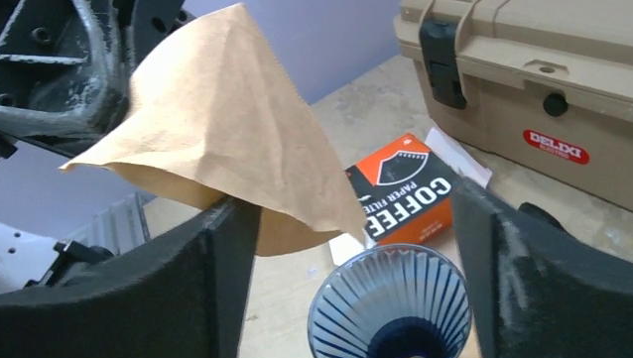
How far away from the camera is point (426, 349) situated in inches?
11.32

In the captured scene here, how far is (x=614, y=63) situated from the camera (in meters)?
0.342

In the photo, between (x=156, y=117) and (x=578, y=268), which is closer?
(x=578, y=268)

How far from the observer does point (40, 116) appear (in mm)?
143

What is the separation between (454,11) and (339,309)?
1.132ft

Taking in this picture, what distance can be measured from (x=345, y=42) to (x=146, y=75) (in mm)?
718

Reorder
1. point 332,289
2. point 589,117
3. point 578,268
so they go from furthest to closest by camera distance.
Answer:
point 589,117 > point 332,289 > point 578,268

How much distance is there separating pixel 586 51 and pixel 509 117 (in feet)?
0.435

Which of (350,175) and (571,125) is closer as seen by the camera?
(571,125)

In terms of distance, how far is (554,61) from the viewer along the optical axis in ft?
1.236

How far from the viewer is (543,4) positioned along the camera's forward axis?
0.395 metres

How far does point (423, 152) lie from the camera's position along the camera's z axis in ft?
1.779

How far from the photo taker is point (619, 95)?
0.329 m

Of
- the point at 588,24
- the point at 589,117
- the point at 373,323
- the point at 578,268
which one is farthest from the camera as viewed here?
the point at 589,117

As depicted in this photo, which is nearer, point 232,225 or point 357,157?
point 232,225

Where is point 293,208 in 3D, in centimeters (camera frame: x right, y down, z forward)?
(-0.7, 0.9, 12.9)

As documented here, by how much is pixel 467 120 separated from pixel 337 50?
0.348 m

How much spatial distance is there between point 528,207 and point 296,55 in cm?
49.1

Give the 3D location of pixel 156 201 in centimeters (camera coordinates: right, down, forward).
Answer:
(-27.1, 3.8, 75.9)

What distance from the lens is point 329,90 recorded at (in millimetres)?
844

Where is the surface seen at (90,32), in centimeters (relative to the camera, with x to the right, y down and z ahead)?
(-7.3, -4.8, 14.5)

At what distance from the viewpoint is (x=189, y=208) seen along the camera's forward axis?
2.338ft

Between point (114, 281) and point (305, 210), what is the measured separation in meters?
0.068
